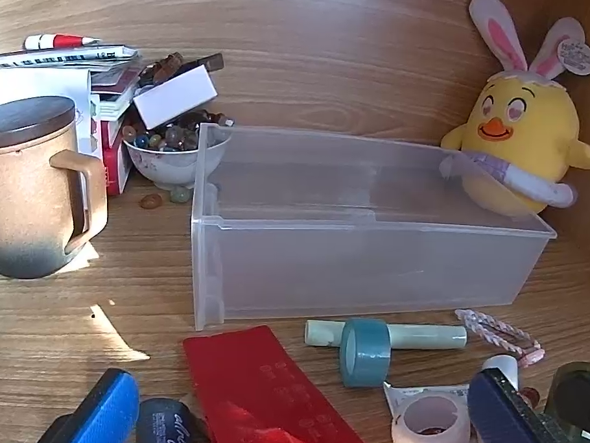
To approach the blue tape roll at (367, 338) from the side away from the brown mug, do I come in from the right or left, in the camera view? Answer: right
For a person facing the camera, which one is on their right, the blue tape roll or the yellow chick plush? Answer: the blue tape roll
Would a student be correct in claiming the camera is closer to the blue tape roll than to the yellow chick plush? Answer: yes
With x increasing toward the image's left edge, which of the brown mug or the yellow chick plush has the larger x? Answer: the brown mug
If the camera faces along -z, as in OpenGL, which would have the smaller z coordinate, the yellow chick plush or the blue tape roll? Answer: the yellow chick plush
